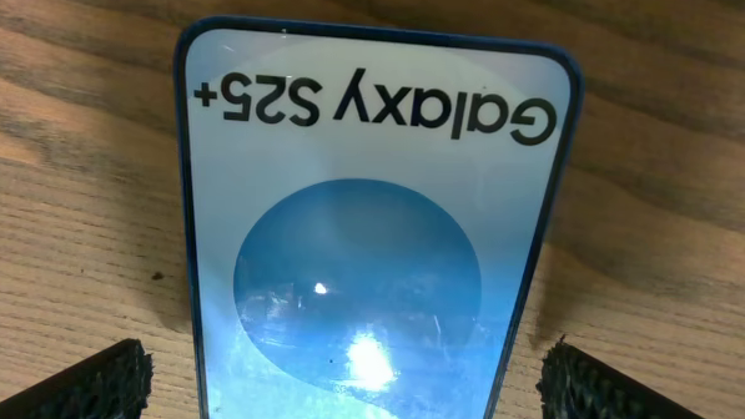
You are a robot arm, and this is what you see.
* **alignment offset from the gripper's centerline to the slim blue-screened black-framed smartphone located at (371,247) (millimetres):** 6 right / 29 up
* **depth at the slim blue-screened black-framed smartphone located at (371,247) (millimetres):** 86
